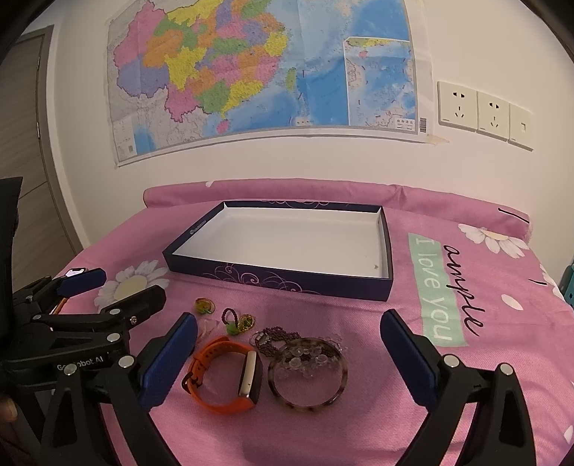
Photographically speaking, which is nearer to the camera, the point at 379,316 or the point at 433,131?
the point at 379,316

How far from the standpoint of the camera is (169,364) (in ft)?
0.23

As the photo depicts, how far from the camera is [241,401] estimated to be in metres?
0.13

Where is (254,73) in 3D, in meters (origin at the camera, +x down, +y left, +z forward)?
(-0.336, 0.067, 0.392)

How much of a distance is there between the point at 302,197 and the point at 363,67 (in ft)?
0.98

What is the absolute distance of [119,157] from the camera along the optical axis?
0.63m

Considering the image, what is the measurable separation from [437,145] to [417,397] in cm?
44.5

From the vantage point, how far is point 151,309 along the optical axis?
0.13m

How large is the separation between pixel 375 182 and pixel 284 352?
1.230 ft

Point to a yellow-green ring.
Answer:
[203, 305]

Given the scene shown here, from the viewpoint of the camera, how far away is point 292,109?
414mm

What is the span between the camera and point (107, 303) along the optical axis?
23.9 centimetres

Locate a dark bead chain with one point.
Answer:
[275, 338]

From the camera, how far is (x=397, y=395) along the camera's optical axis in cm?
12.9

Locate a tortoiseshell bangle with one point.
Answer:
(307,377)

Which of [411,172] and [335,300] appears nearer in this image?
[335,300]

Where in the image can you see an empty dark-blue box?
(279,280)

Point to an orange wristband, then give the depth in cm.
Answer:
(227,377), 16.1 cm

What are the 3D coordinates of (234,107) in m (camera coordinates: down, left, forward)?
(-0.280, 0.114, 0.444)

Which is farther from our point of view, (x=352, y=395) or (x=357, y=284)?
(x=357, y=284)

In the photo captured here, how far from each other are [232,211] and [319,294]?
0.875ft

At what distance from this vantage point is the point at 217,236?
0.37 m
